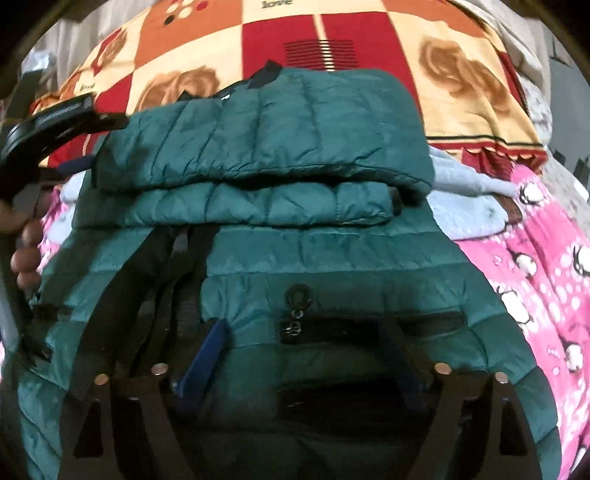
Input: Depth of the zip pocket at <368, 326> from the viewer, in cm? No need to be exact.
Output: Estimated at 10 centimeters.
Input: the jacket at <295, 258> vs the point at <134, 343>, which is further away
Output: I think the jacket at <295, 258>.
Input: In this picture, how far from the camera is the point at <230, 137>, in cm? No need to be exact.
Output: Looks like 16 centimeters.
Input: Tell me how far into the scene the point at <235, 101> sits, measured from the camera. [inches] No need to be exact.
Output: It's about 6 inches away.
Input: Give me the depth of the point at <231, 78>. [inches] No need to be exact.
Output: 11 inches.
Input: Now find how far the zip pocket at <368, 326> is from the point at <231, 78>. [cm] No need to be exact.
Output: ~39 centimeters
